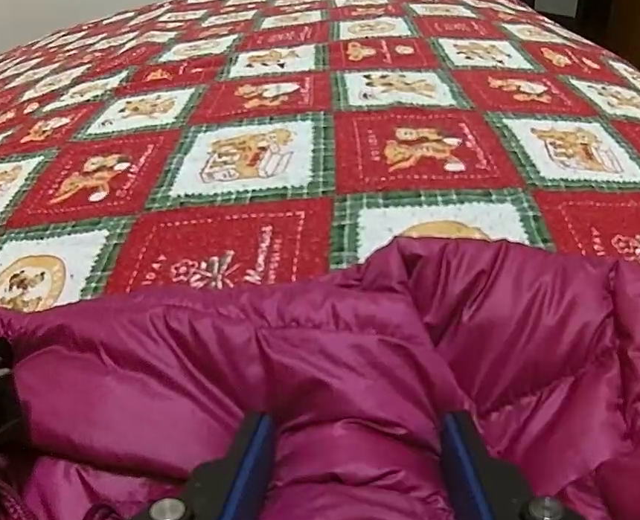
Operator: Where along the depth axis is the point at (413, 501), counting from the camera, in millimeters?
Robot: 86 mm
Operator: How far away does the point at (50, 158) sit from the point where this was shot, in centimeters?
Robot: 27.1 cm
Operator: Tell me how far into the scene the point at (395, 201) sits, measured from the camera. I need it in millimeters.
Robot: 192 mm
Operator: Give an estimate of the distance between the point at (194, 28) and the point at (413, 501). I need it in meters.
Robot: 0.602 m
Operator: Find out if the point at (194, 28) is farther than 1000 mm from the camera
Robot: no
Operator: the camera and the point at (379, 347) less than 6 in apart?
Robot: yes
